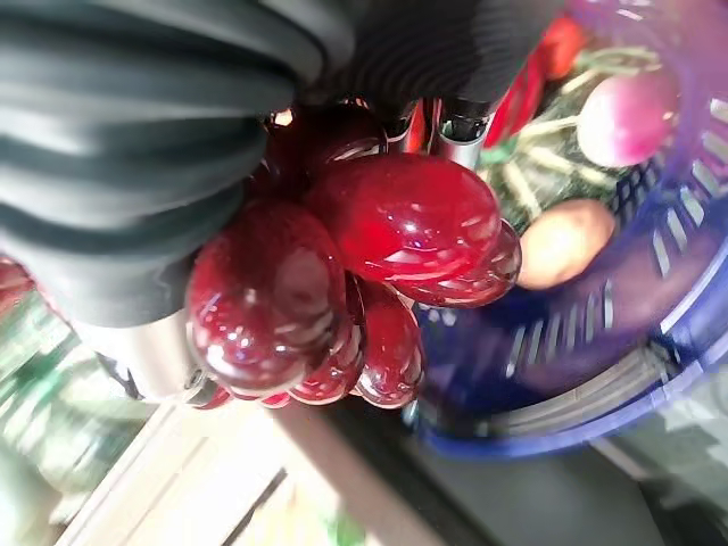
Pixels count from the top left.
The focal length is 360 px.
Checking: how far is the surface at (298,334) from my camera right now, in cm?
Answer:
Looks like 6.1 cm.
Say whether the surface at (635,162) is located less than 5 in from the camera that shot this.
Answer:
no
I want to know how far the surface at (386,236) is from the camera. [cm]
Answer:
It's about 6.4 cm away.
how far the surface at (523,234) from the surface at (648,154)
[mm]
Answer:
Roughly 111 mm in a straight line.
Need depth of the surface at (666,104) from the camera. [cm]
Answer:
About 26.5 cm.
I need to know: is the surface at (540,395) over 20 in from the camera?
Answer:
no
